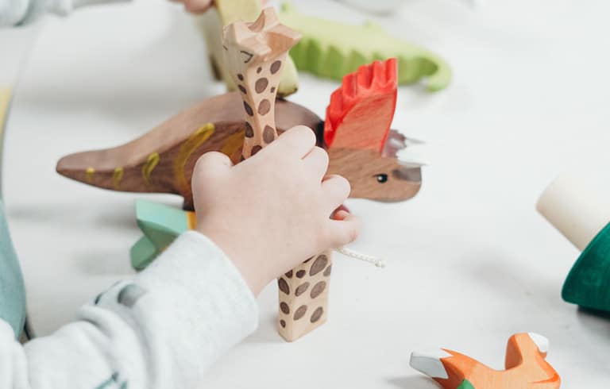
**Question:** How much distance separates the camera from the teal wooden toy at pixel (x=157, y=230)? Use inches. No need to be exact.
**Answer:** roughly 25 in

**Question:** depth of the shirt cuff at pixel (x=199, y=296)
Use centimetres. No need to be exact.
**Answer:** roughly 52 cm

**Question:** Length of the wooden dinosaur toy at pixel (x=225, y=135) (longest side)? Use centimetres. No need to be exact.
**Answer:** roughly 20 cm

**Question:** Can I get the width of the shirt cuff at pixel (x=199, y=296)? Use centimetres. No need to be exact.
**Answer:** roughly 5 cm

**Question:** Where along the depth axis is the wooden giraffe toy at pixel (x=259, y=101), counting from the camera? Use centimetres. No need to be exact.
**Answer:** roughly 55 cm

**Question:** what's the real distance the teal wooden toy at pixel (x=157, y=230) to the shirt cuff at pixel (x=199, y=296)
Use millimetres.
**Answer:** roughly 126 mm

